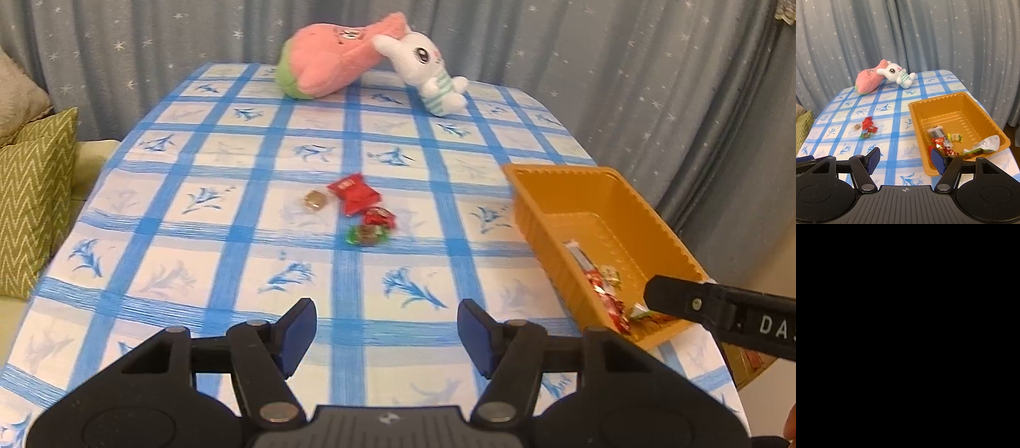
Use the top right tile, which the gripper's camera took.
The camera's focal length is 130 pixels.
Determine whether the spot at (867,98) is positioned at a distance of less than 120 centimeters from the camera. yes
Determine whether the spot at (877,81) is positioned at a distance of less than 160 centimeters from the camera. yes
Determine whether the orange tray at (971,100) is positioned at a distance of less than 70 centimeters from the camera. yes
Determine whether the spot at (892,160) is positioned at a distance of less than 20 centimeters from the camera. no
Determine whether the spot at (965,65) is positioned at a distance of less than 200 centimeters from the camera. yes
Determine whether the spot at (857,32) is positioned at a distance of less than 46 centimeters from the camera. no
